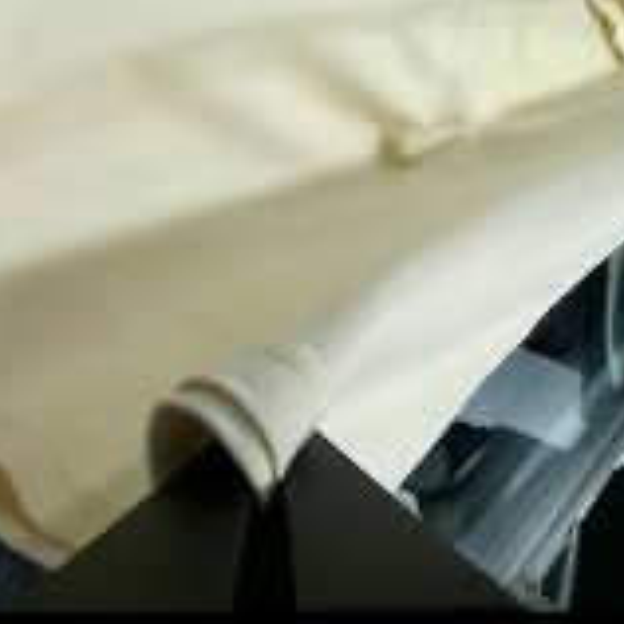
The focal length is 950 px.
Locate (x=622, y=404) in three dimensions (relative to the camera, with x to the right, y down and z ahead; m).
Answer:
(0.287, 0.086, 0.896)

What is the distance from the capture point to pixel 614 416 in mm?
877

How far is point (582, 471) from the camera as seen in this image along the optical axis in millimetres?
812

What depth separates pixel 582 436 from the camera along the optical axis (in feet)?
2.63

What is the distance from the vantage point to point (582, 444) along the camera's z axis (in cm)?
80.6

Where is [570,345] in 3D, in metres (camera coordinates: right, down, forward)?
(0.191, 0.025, 0.711)

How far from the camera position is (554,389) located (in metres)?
0.70

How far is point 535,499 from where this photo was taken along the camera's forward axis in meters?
0.73

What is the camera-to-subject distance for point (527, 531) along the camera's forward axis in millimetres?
725

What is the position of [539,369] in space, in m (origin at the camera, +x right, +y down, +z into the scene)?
(0.156, 0.040, 0.664)

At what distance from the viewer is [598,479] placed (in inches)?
32.03

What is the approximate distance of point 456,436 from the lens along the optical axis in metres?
0.57
